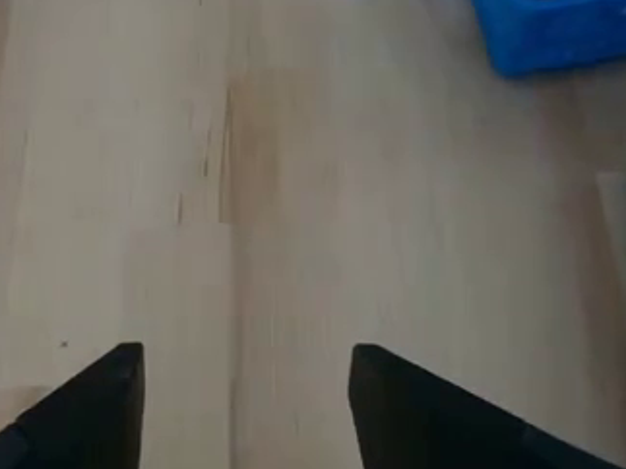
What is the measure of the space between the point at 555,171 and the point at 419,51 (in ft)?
0.25

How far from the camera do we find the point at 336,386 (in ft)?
0.75

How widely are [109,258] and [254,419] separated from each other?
8.7 centimetres

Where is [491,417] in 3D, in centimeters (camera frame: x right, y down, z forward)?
(2.1, 2.3, 8.1)

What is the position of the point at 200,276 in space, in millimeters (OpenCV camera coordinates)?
(-44, 16, 244)

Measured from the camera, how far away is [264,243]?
250 mm

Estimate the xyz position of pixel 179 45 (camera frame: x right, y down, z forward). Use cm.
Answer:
(-6.2, -8.7, 28.8)

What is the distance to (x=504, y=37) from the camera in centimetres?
24.8

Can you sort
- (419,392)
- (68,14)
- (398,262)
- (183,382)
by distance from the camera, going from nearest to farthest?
(419,392) → (183,382) → (398,262) → (68,14)

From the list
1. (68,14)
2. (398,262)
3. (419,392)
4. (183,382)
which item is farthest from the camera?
(68,14)

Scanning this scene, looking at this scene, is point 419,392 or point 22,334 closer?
point 419,392

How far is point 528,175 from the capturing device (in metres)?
0.26

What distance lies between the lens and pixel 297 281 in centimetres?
24.4

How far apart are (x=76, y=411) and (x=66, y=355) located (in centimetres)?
17.3

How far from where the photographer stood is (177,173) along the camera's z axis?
0.860ft

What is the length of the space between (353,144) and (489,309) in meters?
0.08

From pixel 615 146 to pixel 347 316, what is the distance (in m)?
0.12

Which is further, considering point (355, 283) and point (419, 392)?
point (355, 283)

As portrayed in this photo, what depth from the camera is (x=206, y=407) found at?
22.4 cm

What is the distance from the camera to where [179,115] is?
0.898 ft

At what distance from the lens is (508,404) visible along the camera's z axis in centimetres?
22.7

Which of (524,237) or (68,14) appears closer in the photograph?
(524,237)

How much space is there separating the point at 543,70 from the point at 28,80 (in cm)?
22.5
